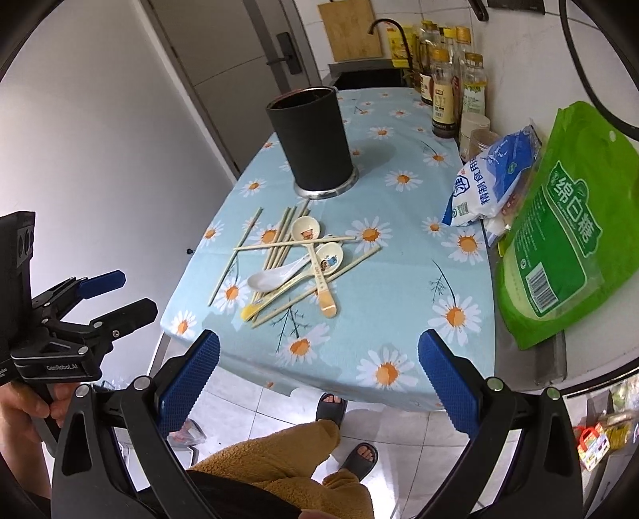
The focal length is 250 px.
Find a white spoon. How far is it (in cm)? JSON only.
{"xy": [276, 278], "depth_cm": 31.7}
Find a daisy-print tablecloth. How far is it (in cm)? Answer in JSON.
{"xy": [399, 288], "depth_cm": 27.4}
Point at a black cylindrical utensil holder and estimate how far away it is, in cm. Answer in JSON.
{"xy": [314, 144], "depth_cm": 32.1}
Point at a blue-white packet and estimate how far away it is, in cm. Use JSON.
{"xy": [493, 176], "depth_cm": 24.3}
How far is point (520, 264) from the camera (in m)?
0.185
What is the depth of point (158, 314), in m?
1.374
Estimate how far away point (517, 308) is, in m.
0.187
